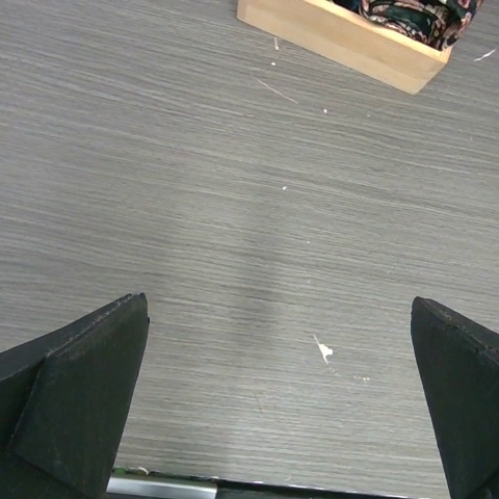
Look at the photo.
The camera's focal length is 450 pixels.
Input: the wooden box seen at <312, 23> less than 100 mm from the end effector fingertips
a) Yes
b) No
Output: b)
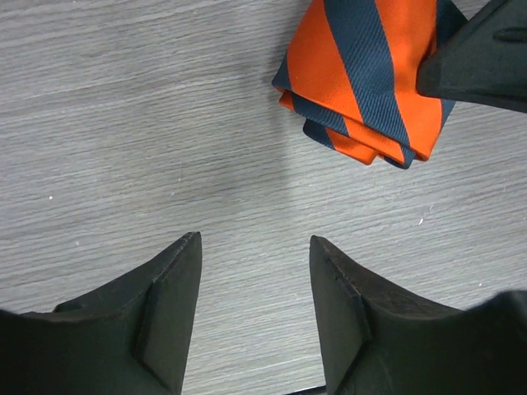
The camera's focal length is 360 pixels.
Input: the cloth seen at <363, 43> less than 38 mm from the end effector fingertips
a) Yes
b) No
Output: b)
